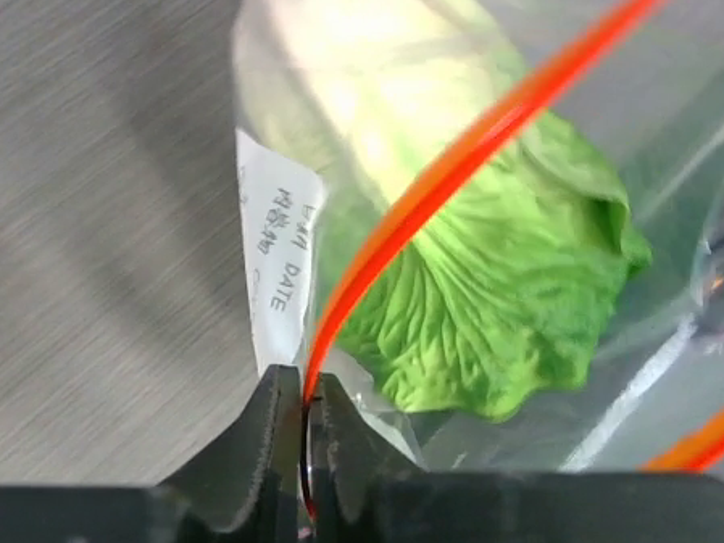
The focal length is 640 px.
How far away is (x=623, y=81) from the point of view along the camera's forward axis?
0.511 m

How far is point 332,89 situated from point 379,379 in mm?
104

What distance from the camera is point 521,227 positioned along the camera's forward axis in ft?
0.704

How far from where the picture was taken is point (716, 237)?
1.595 ft

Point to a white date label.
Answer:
(279, 261)

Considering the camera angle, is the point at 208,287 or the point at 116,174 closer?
the point at 116,174

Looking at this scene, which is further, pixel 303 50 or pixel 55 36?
pixel 55 36

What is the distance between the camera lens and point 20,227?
0.302m

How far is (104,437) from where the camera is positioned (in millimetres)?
325

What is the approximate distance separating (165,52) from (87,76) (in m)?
0.043

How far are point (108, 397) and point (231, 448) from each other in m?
0.265

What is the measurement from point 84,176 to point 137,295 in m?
0.067

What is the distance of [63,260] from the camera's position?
1.025ft

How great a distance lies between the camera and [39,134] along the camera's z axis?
0.306 m

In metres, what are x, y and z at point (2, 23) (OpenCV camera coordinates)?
(-0.173, -0.119, 0.296)

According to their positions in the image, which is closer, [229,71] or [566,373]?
[566,373]

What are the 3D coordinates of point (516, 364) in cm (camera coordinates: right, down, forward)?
(5.4, 3.3, 22.7)

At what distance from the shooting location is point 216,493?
73 millimetres
